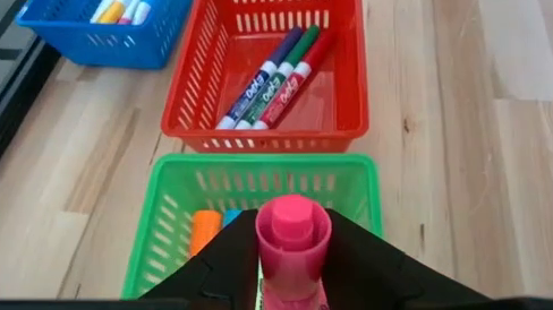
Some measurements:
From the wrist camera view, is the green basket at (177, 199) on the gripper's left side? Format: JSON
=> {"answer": true}
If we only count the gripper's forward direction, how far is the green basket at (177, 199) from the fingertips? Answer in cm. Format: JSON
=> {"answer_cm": 8.8}
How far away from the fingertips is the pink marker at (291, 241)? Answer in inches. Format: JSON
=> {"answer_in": 0.8}
